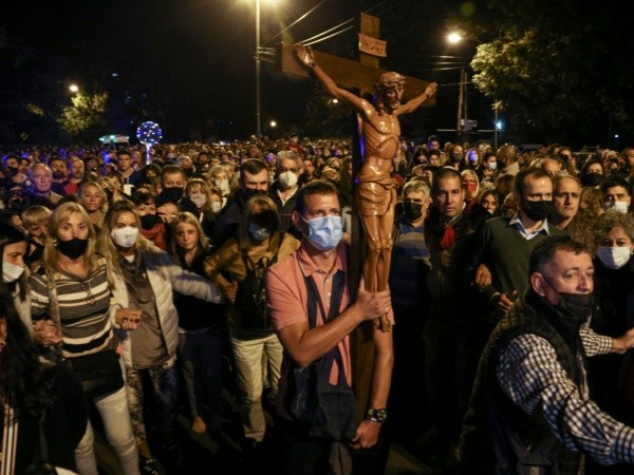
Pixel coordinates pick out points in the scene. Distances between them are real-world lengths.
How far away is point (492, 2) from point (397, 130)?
24.0 metres

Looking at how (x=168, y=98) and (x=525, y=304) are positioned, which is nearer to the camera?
(x=525, y=304)

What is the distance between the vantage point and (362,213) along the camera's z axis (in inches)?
107

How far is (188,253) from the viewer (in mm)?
5283

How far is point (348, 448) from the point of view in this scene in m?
2.79

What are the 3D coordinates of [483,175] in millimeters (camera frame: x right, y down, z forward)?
(2998, -1113, 10487)

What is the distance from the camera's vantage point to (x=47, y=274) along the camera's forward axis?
391 cm

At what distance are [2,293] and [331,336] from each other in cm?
130

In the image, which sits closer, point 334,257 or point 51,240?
point 334,257

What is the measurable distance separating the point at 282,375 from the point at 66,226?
6.74ft

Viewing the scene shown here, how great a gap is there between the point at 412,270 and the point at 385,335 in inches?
94.5

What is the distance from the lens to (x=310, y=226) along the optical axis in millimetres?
2826

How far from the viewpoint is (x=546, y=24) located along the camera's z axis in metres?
22.1

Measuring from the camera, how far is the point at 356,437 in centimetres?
278

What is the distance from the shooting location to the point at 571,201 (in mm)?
4783

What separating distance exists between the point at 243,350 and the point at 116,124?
68.0 m

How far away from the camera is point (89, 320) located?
3.98m

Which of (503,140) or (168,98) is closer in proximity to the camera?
(503,140)

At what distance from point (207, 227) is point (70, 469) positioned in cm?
493

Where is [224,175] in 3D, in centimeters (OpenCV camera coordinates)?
(-152, -102, 982)

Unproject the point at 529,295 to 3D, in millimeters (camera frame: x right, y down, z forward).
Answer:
(949, 257, 2584)

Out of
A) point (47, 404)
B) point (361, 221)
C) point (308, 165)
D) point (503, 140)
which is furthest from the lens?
point (503, 140)

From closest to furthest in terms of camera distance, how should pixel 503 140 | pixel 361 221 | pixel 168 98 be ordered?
1. pixel 361 221
2. pixel 503 140
3. pixel 168 98
